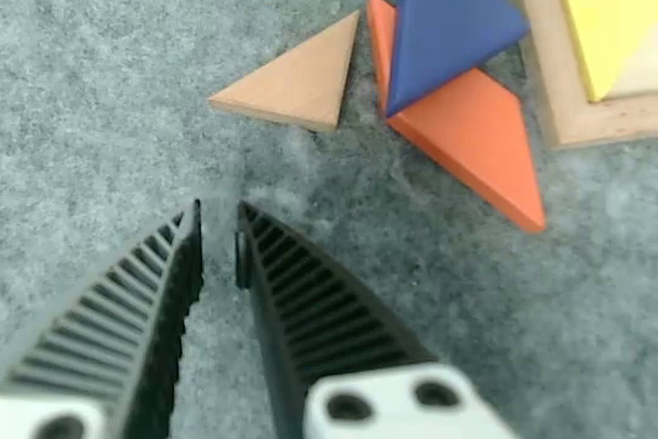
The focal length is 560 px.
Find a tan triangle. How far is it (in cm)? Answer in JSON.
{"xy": [295, 78], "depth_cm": 14.8}
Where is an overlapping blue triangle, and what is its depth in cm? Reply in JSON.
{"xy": [442, 12], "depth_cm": 14.4}
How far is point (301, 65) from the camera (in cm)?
14.9
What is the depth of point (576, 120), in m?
0.143
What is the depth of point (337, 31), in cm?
15.3
